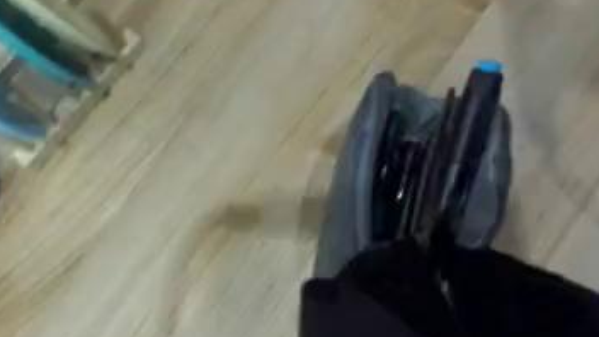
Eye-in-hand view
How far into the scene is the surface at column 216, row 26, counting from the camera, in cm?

48.0 centimetres

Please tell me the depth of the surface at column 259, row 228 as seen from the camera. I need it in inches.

17.5 inches

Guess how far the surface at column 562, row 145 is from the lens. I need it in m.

0.444 metres

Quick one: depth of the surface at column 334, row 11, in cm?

47.6 centimetres

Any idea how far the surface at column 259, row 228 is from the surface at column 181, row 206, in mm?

60 millimetres

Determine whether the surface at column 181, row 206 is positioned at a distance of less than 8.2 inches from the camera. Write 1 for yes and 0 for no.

0

